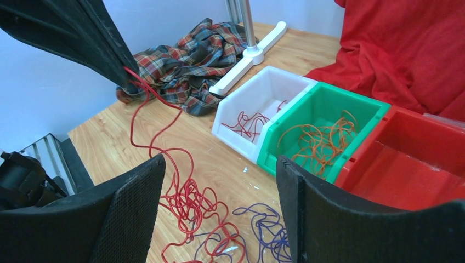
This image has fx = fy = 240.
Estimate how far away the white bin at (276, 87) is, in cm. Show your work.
Real size ~ 18.6 cm
Edges: (228, 145), (285, 71)
Size in pixels = sqrt((285 - 228)**2 + (145 - 71)**2) = 93 px
Depth = focal length * real size / size in pixels = 240 * 18.6 / 93 = 48.0 cm
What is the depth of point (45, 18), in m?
0.133
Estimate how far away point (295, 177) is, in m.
0.106
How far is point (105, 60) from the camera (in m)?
0.142
